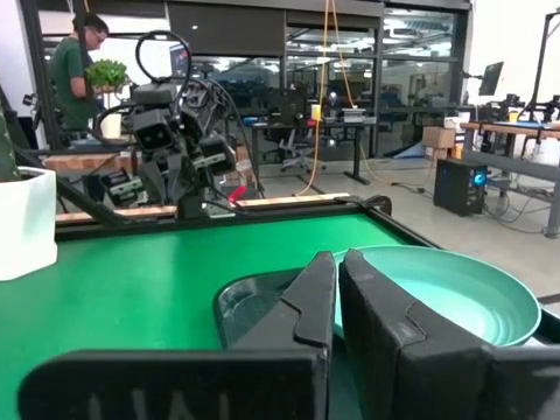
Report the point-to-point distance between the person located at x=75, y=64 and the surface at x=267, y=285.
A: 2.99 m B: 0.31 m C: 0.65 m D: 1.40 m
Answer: A
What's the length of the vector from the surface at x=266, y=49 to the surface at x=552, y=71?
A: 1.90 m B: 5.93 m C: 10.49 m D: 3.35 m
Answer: D
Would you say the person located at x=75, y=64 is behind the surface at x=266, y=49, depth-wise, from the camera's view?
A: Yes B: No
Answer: B
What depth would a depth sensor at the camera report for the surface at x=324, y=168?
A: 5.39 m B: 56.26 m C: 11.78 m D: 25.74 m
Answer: A
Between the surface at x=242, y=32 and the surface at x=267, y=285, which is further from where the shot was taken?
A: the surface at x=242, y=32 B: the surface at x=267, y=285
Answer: A
